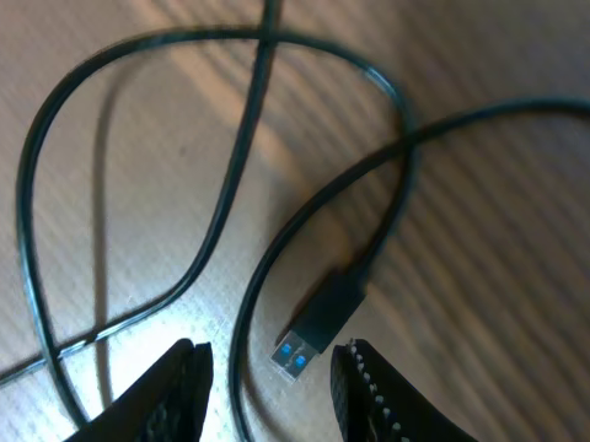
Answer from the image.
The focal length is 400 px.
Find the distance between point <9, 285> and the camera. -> 14.1 cm
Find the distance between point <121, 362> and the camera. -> 14.2 cm
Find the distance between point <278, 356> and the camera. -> 14.2 cm
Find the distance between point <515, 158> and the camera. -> 15.2 cm
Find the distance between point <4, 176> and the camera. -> 14.2 cm
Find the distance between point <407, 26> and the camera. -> 15.2 cm
